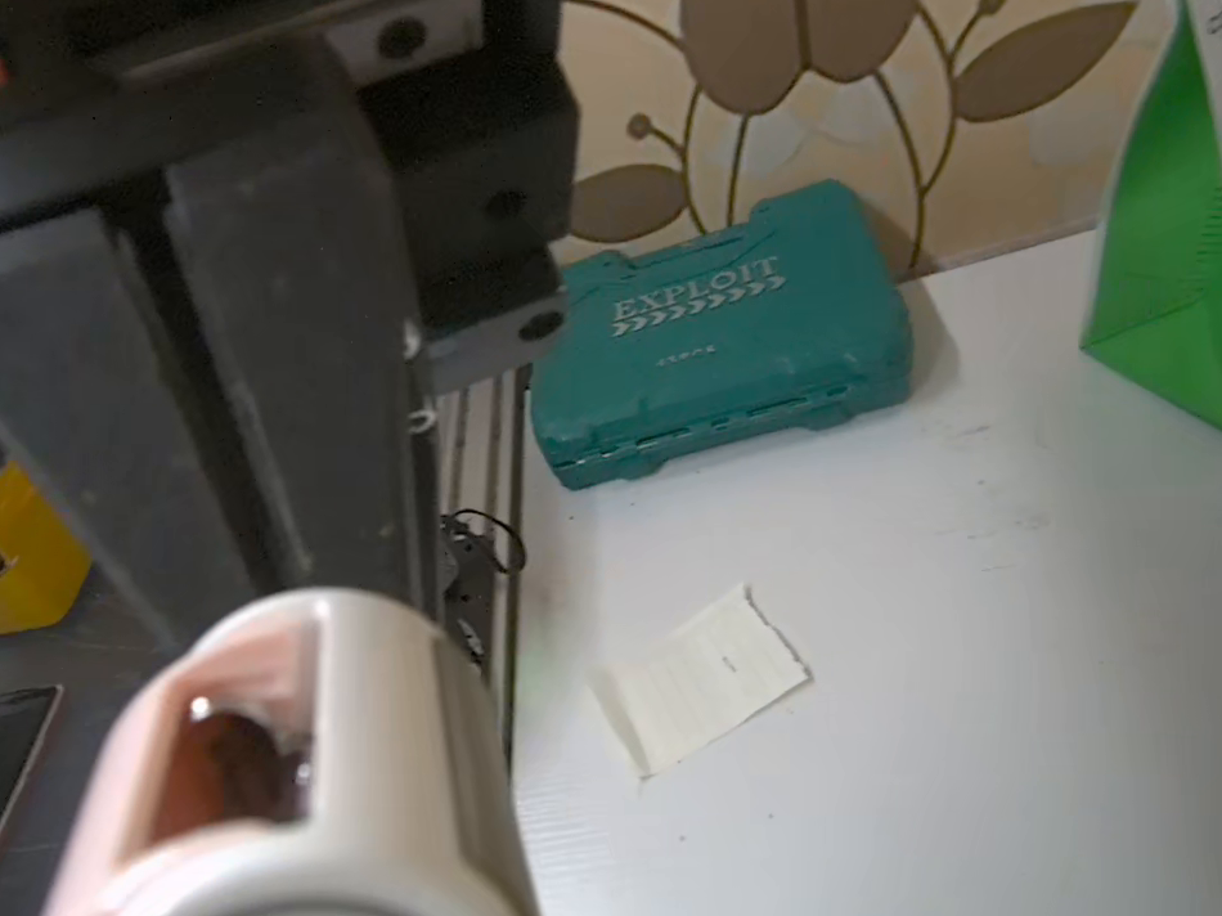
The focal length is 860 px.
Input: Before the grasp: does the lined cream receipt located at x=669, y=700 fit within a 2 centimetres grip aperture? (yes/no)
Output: no
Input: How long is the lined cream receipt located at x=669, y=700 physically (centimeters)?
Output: 10.3 centimetres, roughly.
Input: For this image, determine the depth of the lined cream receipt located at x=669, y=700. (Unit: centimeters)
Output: It's about 47.6 centimetres away.
